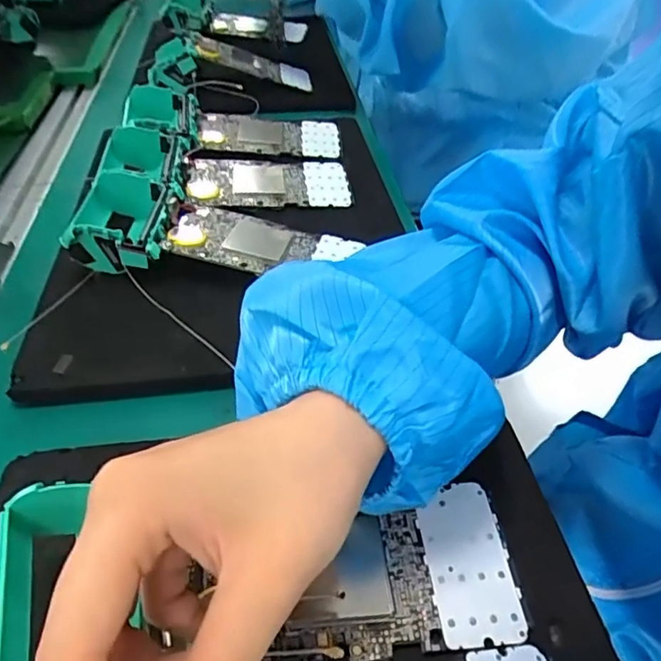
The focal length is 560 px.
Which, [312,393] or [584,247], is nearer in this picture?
[312,393]

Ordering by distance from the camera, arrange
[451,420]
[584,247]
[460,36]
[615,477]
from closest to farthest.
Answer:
1. [451,420]
2. [584,247]
3. [615,477]
4. [460,36]

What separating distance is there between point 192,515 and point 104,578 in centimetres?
2.4

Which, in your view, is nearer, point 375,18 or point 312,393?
point 312,393

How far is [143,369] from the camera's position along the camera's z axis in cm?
30.1

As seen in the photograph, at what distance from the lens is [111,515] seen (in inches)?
5.32

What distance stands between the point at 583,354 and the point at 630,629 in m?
0.164

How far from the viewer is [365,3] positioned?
532 mm

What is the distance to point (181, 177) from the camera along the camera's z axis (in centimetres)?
42.3

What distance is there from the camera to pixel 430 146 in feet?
2.238

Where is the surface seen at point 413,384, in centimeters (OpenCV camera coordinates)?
(2.6, 1.7, 17.6)

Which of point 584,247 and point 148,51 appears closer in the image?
point 584,247

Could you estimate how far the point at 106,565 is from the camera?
13.2 centimetres

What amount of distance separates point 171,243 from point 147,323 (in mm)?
54

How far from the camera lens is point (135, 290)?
1.173ft

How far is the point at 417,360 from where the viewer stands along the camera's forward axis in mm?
177

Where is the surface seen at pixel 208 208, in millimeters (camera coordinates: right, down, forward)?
(-87, -87, 399)

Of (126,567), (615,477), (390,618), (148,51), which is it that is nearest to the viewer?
(126,567)

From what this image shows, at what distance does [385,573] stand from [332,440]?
0.276ft

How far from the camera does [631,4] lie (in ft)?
1.938

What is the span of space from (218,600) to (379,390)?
7.7cm

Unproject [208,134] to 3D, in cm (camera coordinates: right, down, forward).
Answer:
(-11.0, -17.5, 50.1)

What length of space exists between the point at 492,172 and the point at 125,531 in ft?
0.830
